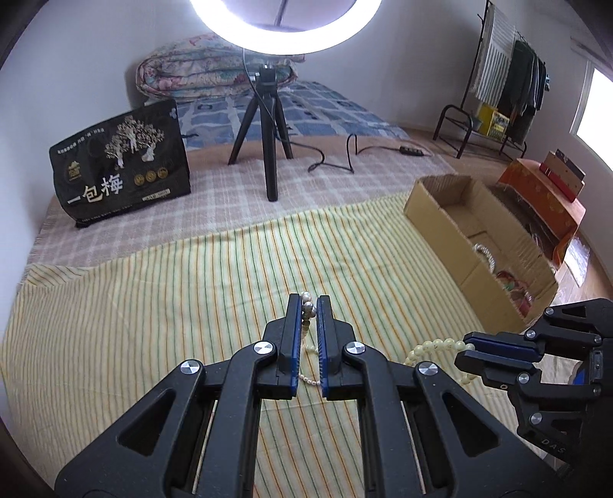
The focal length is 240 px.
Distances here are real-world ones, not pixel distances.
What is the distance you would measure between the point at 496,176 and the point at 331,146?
1839mm

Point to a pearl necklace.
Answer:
[307, 307]

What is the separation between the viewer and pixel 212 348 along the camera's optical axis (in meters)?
0.186

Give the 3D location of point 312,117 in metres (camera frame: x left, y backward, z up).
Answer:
(-0.018, -0.680, 0.395)

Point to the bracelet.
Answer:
(432, 346)

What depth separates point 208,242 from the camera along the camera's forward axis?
0.879 feet

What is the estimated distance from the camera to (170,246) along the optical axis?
0.829 ft

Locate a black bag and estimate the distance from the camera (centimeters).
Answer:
(122, 161), 24.8 centimeters

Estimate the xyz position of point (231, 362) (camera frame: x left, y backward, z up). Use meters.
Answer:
(0.025, -0.069, -0.041)

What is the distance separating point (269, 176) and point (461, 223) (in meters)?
0.326

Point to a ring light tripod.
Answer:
(268, 130)

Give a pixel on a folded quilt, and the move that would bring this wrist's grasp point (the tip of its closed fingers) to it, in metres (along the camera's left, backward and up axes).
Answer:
(214, 64), offset (0.383, -0.587, 0.767)

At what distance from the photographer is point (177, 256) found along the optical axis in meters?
0.246

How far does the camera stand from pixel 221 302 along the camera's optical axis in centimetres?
21.8

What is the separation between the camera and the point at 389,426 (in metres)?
0.044

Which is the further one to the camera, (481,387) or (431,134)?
(431,134)

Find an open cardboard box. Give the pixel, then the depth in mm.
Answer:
(440,214), 264 mm

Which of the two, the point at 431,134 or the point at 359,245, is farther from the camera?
the point at 431,134

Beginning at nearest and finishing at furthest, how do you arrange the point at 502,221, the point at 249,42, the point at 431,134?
the point at 249,42 < the point at 502,221 < the point at 431,134

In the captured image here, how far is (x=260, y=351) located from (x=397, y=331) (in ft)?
0.602

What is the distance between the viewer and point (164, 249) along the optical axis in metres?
0.250

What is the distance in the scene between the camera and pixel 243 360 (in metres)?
0.071

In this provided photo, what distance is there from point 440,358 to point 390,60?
1898mm
